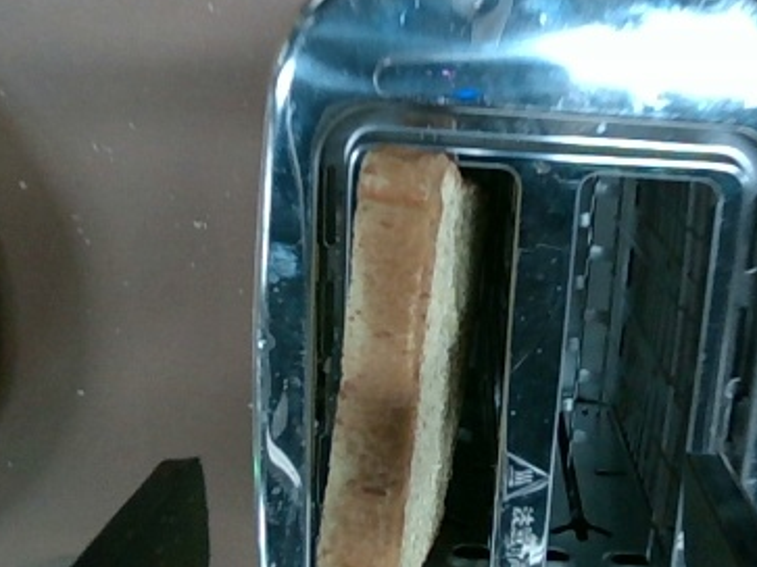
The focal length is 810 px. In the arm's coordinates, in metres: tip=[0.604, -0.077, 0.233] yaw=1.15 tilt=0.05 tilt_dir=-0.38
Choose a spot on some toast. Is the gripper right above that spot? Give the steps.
Toast: pixel (395, 384)
Spot straight below the gripper: (455, 373)
Offset right in the picture ≈ -0.012 m
Offset up in the picture ≈ 0.011 m
Picture right, in the arm's axes = (cos(yaw), sin(yaw)) = (cos(1.15), sin(1.15)) = (0.408, 0.913)
Picture up, in the arm's axes = (-sin(yaw), cos(yaw)) = (-0.913, 0.408)
Move = offset right × picture right + offset up × picture up = -0.012 × (0.408, 0.913) + 0.011 × (-0.913, 0.408) = (-0.015, -0.006) m
New position = tip + move = (0.604, -0.077) + (-0.015, -0.006) = (0.589, -0.083) m
Distance to move = √((-0.015)² + (-0.006)²) = 0.016 m
Lined up (within 0.02 m)? 0.016 < 0.02, so yes
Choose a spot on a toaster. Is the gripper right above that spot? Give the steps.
Toaster: pixel (547, 28)
Spot straight below the gripper: (455, 373)
Offset right in the picture ≈ 0.025 m
Offset up in the picture ≈ 0.089 m
Picture right, in the arm's axes = (cos(yaw), sin(yaw)) = (cos(1.15), sin(1.15)) = (0.408, 0.913)
Picture up, in the arm's axes = (-sin(yaw), cos(yaw)) = (-0.913, 0.408)
Move = offset right × picture right + offset up × picture up = 0.025 × (0.408, 0.913) + 0.089 × (-0.913, 0.408) = (-0.071, 0.059) m
New position = tip + move = (0.604, -0.077) + (-0.071, 0.059) = (0.533, -0.018) m
Distance to move = √((-0.071)² + 0.059²) = 0.092 m
Lined up (within 0.02 m)? 0.092 ≥ 0.02, so no
